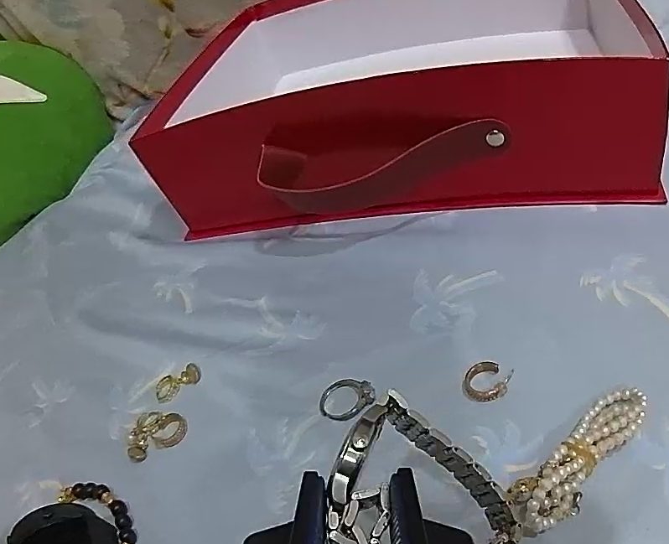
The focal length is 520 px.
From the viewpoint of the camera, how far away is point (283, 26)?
48.2 cm

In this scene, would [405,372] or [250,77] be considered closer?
[405,372]

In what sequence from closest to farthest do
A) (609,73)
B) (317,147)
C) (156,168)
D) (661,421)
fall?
(661,421)
(609,73)
(317,147)
(156,168)

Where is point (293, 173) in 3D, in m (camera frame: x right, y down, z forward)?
(-0.024, -0.058, 0.299)

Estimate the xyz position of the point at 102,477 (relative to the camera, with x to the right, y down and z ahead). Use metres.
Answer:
(-0.119, 0.099, 0.230)

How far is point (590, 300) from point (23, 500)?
31.8cm

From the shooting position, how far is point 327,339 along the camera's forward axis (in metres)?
0.254

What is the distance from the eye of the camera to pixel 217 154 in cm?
31.6

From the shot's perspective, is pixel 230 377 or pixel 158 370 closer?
pixel 230 377

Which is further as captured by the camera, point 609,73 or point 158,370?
point 158,370

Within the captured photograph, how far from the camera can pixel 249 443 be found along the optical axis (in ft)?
0.721

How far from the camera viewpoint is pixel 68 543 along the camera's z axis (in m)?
0.179

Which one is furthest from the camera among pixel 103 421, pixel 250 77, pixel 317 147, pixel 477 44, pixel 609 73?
pixel 250 77

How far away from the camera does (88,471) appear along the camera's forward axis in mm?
236

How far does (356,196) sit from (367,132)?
0.122ft

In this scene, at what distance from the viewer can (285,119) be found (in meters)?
0.286

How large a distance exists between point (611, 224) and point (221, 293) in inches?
9.04

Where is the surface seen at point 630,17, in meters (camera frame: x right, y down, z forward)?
(0.184, -0.174, 0.269)

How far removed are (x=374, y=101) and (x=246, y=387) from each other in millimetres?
160

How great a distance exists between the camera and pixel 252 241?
0.343 m

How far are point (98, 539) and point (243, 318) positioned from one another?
0.147m

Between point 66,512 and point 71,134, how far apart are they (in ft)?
1.843

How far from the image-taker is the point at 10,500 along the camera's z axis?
0.237 m
